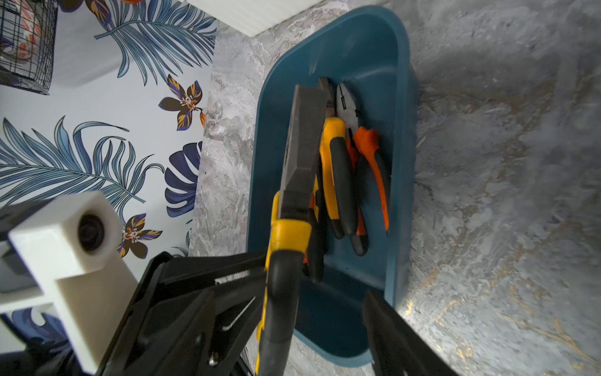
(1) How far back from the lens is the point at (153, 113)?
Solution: Roughly 0.530 meters from the viewpoint.
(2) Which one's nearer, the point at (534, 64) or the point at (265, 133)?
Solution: Going with the point at (534, 64).
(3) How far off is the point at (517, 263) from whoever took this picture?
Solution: Roughly 0.131 meters from the viewpoint.
